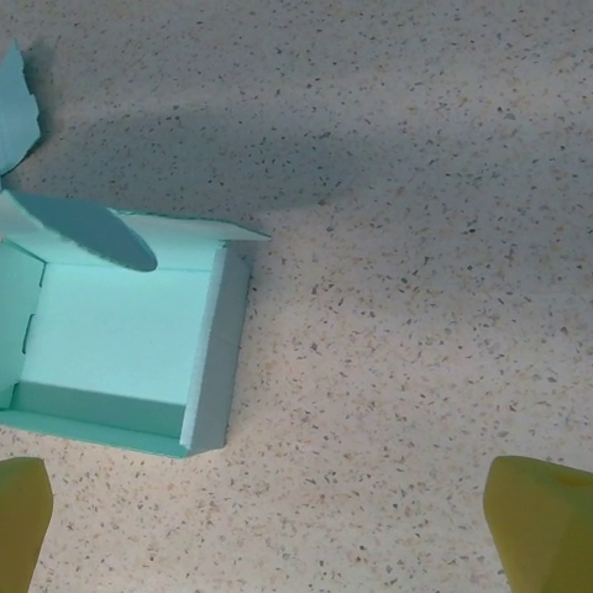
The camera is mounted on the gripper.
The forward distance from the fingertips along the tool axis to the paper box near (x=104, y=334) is 7.5 inches.
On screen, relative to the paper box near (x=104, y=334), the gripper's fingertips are lower.
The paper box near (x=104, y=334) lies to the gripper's left.
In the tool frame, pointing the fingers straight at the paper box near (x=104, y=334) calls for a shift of 3.9 inches to the left and 3.1 inches down.
